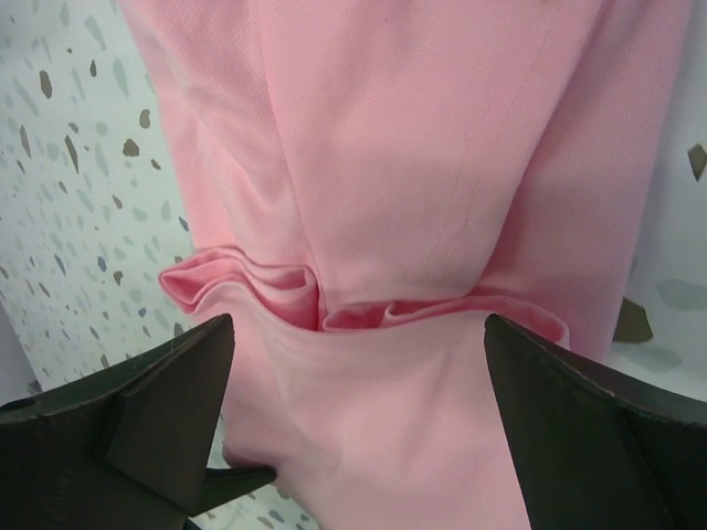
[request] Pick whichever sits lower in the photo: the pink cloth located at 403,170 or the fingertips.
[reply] the fingertips
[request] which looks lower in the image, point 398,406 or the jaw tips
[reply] point 398,406
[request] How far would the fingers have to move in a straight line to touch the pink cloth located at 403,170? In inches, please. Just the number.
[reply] 2.2
